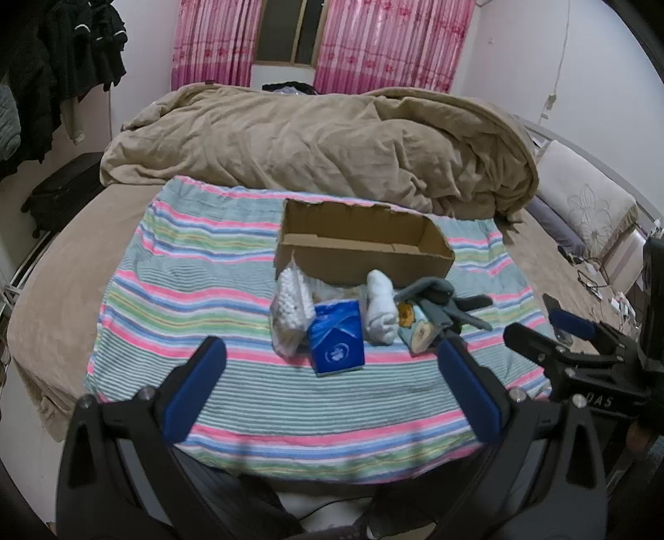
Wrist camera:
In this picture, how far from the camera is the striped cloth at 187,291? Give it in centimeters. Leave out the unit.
30.9
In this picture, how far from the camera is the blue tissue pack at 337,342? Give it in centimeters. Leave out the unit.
25.6
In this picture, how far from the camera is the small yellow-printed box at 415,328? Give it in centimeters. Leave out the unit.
29.0
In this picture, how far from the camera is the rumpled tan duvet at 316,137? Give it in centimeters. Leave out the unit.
53.0
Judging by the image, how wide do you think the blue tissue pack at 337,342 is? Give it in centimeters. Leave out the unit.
5.8
